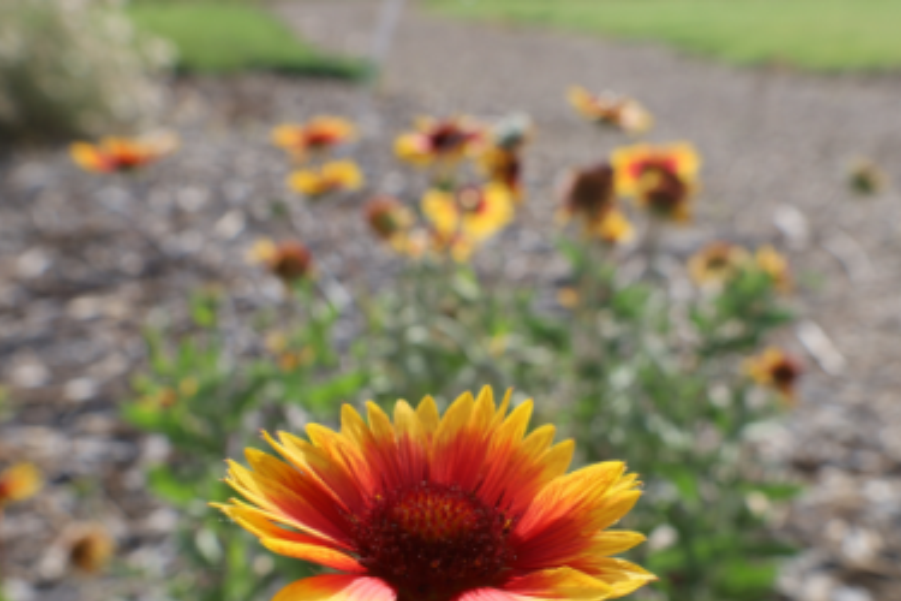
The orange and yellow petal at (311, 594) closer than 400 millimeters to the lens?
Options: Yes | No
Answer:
Yes
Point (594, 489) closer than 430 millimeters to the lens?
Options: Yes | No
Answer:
Yes
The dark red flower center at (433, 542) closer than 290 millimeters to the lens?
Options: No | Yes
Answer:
Yes
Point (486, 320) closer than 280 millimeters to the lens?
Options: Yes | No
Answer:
No
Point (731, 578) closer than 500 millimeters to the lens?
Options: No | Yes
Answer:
Yes
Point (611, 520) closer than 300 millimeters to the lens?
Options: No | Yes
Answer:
Yes
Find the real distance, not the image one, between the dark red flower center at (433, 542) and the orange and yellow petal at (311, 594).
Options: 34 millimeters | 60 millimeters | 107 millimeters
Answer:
34 millimeters
